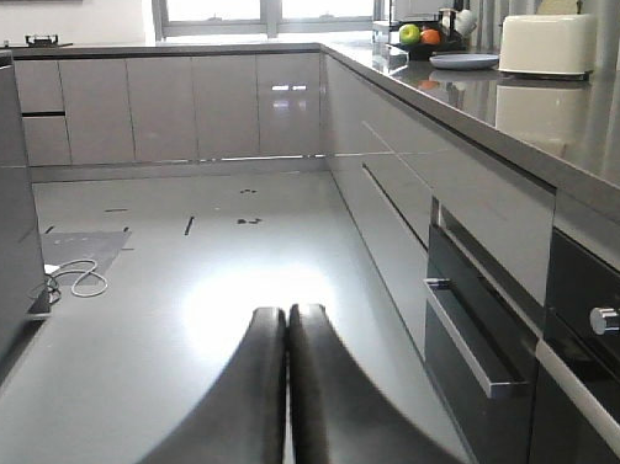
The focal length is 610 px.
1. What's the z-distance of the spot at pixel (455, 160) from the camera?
1.254 meters
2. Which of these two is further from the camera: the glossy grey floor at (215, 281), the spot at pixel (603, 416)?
the glossy grey floor at (215, 281)
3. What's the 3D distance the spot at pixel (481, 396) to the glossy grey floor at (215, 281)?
1.369 meters
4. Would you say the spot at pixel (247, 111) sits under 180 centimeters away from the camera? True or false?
false
